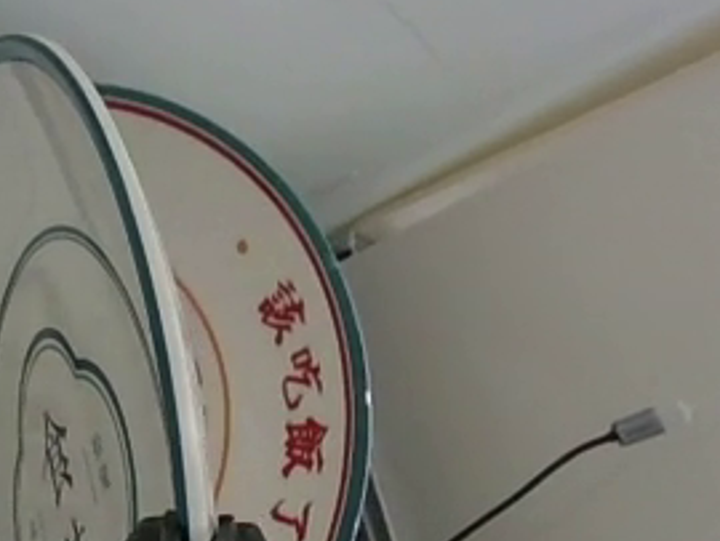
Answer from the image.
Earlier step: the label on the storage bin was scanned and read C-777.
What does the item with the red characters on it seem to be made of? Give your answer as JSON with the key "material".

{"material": "ceramic"}

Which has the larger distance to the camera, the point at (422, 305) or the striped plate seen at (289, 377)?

the point at (422, 305)

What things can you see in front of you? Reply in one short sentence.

I can see plates with green rims, a thin dark cable with a grey tip, and a pale plain background.

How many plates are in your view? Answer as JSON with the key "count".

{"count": 2}

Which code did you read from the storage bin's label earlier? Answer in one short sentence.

The storage bin's label read C-777.

